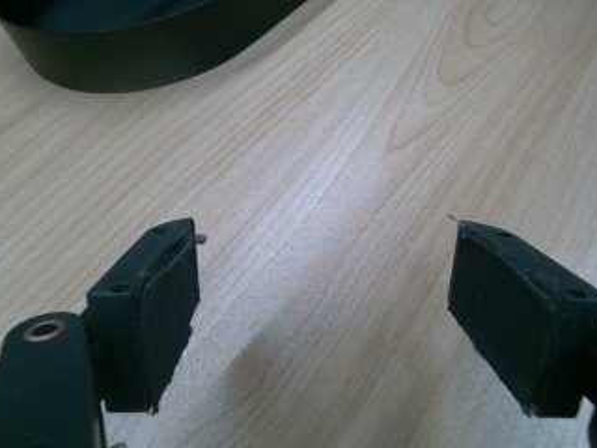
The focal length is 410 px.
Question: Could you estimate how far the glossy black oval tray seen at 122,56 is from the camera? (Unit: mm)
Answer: 177 mm

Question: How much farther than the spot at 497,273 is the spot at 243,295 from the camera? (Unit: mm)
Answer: 49 mm

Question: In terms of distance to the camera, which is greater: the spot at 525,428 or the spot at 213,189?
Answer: the spot at 213,189

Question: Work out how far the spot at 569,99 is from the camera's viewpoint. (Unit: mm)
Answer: 165 mm

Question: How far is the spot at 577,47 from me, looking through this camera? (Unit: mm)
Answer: 182 mm

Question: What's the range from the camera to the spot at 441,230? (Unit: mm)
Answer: 137 mm

